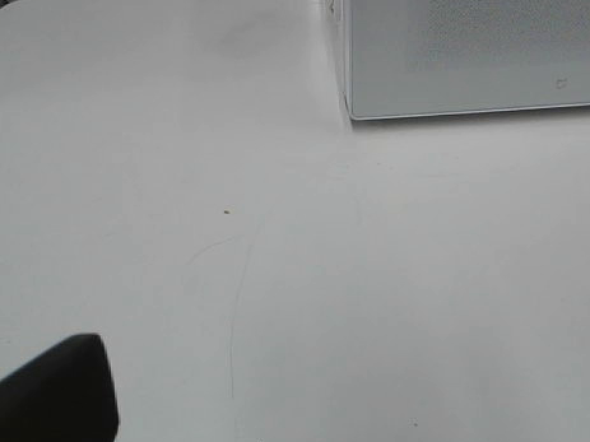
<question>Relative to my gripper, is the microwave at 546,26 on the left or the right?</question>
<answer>From the hand's current position, the microwave at 546,26 is to the right.</answer>
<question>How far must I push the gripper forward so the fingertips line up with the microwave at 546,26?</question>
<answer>Ignoring sideways offset, the microwave at 546,26 is ahead of the fingertips along the gripper's pointing direction by 15.6 inches.</answer>
